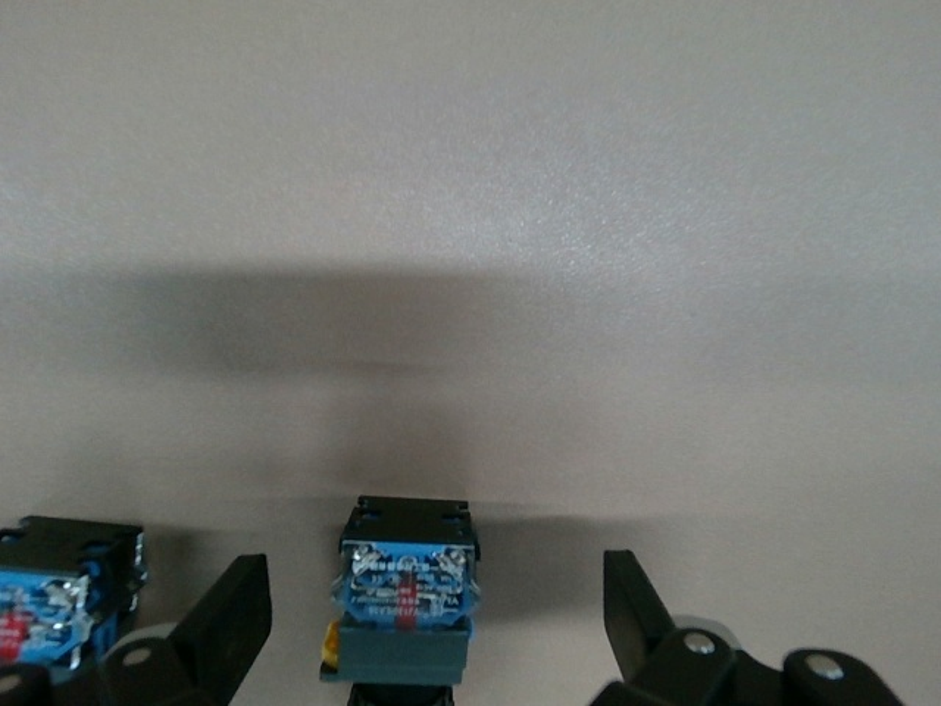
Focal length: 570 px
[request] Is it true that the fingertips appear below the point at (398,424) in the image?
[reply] Yes.
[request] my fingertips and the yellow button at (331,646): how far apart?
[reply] ~3.5 cm.
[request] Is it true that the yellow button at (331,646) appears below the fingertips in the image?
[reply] Yes.
